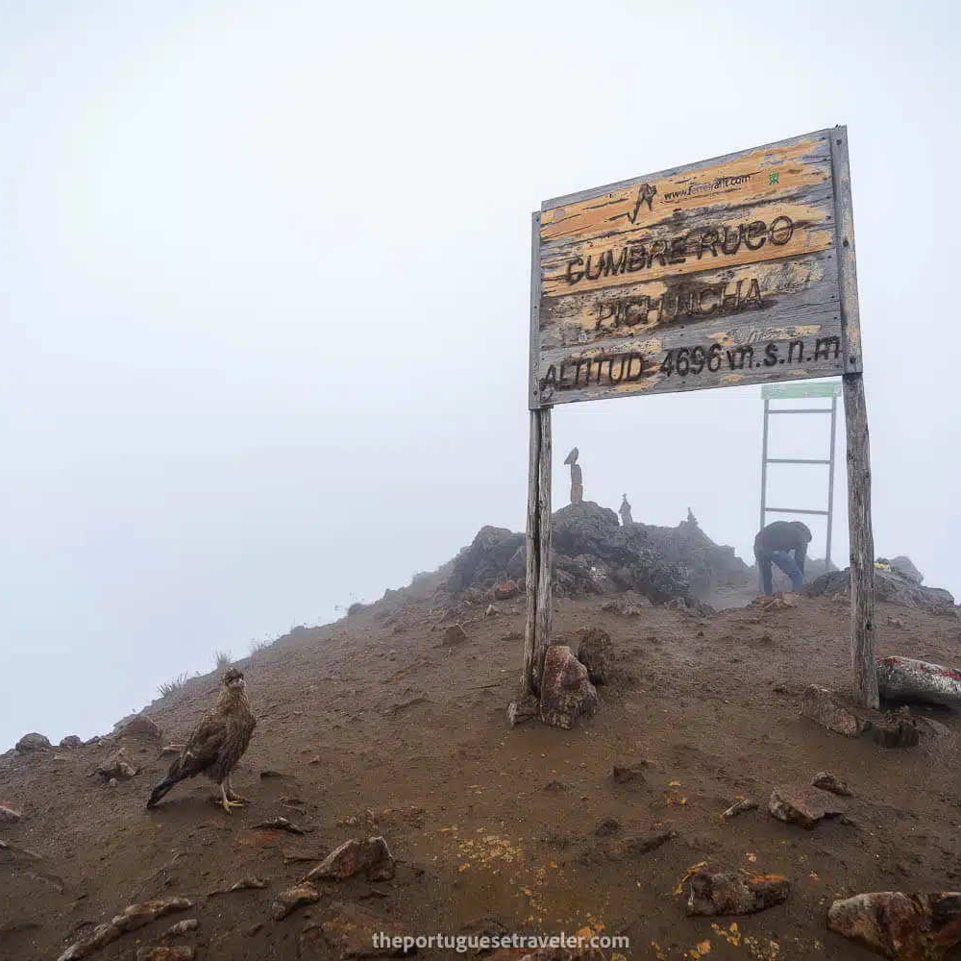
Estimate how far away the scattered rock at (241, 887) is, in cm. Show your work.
Endpoints: (208, 893), (269, 884)
True span ≈ 36.8 cm
Span in pixels = √((269 − 208)² + (893 − 884)²) = 62 px
Focal length ≈ 580 px
Depth = focal length × true span ÷ span in pixels = 580 × 36.8 ÷ 62 = 344.3 cm
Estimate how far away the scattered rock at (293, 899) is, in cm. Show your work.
Endpoints: (271, 915), (320, 889)
True span ≈ 31.3 cm
Span in pixels = √((320 − 271)² + (915 − 889)²) = 55 px
Depth = focal length × true span ÷ span in pixels = 580 × 31.3 ÷ 55 = 330.1 cm
